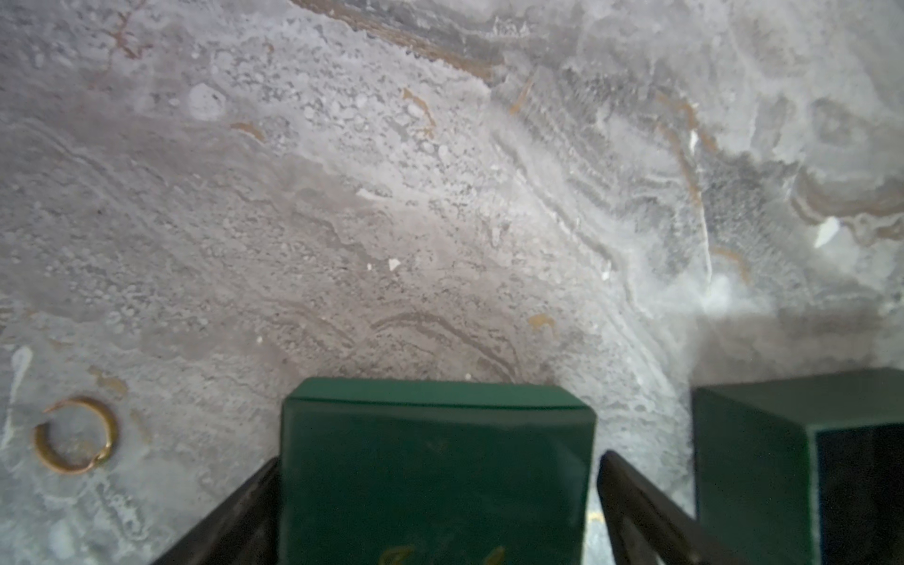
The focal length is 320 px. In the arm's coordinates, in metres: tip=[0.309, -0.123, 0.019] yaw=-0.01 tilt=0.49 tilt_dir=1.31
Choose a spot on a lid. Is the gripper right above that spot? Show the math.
Lid: at (436, 425)
Going straight down, the gripper lands at: (444, 468)
Gap right in the picture ≈ -0.004 m
Gap up in the picture ≈ 0.020 m
Picture right, in the arm's axes = (cos(yaw), sin(yaw)) = (cos(-0.01), sin(-0.01)) = (1.000, -0.010)
Picture up, in the arm's axes = (-sin(yaw), cos(yaw)) = (0.010, 1.000)
Move = gap right × picture right + gap up × picture up = -0.004 × (1.000, -0.010) + 0.020 × (0.010, 1.000) = (-0.004, 0.020) m
Target = tip + move = (0.309, -0.123) + (-0.004, 0.020) = (0.305, -0.103) m
Distance to move = √((-0.004)² + 0.020²) = 0.02040 m
Lined up (within 0.02 m)? 0.02040 ≥ 0.02, so no
